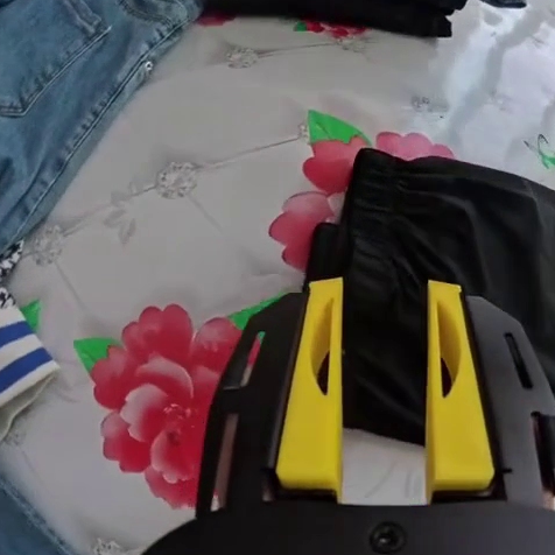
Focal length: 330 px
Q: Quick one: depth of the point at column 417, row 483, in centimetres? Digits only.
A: 19.1
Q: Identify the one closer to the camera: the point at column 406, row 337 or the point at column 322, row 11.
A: point at column 406, row 337
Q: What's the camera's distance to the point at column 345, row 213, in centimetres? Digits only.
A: 23.6
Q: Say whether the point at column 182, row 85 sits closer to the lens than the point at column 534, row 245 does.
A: Nope
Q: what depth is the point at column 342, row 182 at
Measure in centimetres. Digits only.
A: 25.1
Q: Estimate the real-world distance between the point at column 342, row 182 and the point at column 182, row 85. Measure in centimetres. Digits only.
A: 17.7
